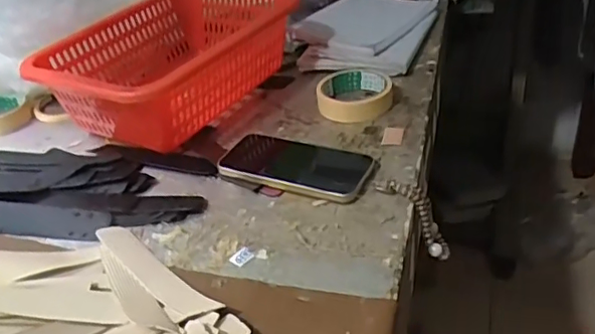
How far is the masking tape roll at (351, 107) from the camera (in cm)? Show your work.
Opposite edges: (316, 96), (392, 96)
Actual size parallel to the image plane ≈ 9.6 cm
Apparent size = 392 − 316 = 76 px
Focal length ≈ 570 px
Distance from the camera = focal length × actual size / apparent size = 570 × 9.6 / 76 = 72.0 cm
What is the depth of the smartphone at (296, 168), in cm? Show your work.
Opposite edges: (223, 155), (365, 183)
Actual size parallel to the image plane ≈ 15.3 cm
Apparent size = √((365 − 223)² + (183 − 155)²) = 145 px
Distance from the camera = focal length × actual size / apparent size = 570 × 15.3 / 145 = 60.1 cm
